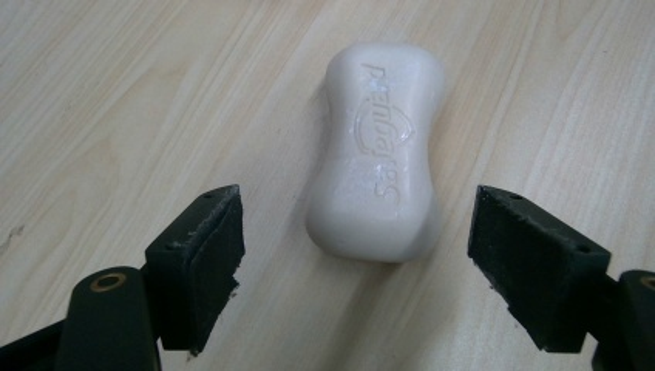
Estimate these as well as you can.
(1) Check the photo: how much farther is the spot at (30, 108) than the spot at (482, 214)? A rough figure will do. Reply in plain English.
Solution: I'd say 0.09 m.
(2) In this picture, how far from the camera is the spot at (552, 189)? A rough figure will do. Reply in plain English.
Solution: Somewhere near 0.14 m.
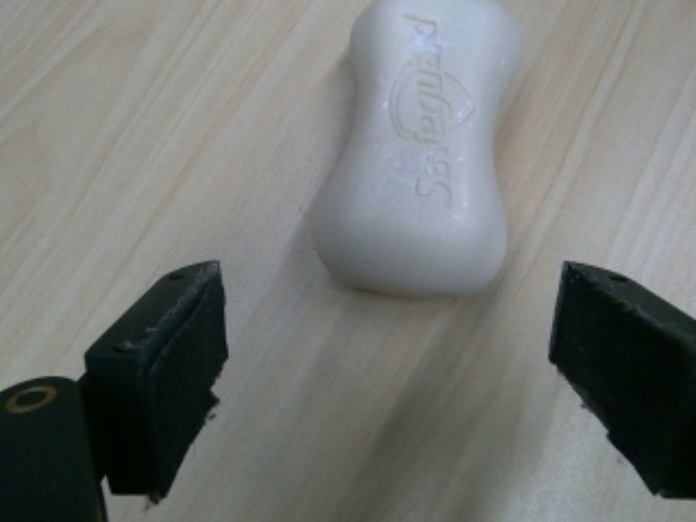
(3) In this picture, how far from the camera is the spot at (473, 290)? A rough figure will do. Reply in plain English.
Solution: Somewhere near 0.12 m.
